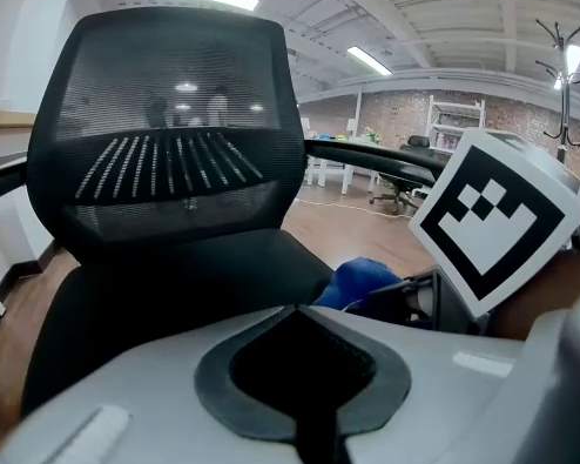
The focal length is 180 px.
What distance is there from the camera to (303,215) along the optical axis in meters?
1.778

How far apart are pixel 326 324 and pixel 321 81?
6.092 meters

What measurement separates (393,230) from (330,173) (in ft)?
7.844

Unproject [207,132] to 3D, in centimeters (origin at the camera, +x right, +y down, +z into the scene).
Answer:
(-14.2, -16.9, 26.1)

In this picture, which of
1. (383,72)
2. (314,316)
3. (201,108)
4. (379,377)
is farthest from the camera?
(383,72)

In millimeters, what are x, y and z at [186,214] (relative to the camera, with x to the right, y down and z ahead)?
(-194, -31, 304)

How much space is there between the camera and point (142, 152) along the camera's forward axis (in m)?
0.220

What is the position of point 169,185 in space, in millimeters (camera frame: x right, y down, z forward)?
(-203, -77, 260)

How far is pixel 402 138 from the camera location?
3.573 metres

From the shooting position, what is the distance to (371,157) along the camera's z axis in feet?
0.711

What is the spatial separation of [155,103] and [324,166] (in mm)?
2941

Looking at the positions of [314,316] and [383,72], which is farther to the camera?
[383,72]

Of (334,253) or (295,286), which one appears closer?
(295,286)

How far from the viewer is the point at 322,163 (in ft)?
9.410

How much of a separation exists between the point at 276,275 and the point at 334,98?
19.494 ft

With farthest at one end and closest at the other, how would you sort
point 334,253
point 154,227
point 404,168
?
point 334,253 → point 154,227 → point 404,168

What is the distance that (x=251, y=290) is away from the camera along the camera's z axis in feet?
0.864

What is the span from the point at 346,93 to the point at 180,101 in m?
5.745

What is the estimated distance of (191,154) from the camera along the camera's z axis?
0.261 m

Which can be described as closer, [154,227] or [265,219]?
[154,227]

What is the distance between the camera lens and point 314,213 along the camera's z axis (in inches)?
73.24

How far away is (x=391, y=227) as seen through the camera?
170.9 centimetres

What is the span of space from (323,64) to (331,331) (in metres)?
5.348
